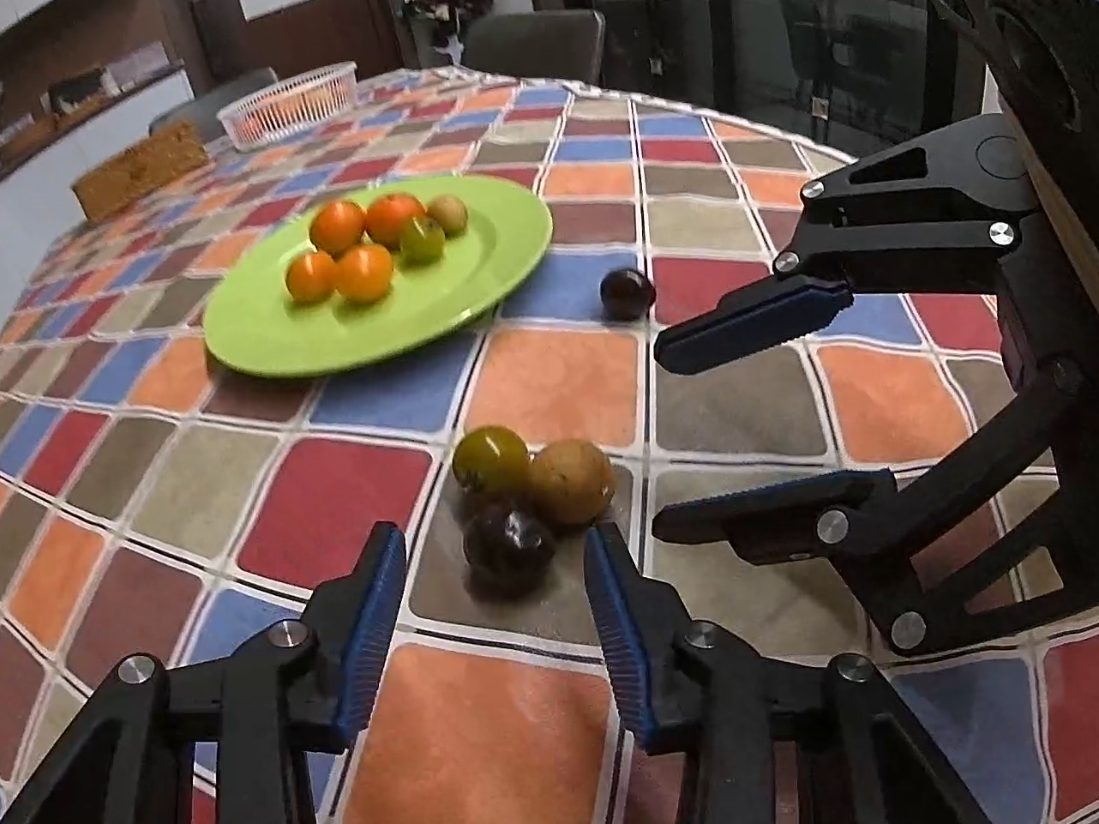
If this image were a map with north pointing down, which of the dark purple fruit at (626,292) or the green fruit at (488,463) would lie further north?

the green fruit

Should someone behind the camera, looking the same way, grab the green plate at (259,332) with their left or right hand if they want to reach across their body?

right

